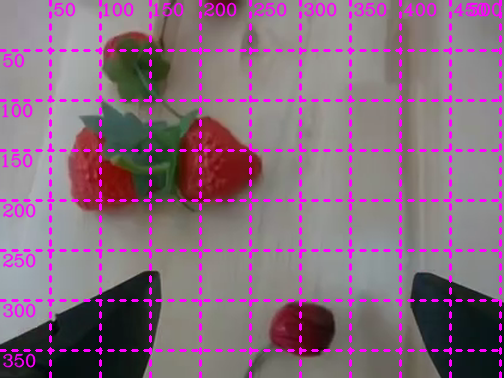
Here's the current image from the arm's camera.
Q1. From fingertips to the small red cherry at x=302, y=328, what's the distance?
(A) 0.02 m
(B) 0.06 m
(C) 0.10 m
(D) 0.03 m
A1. D

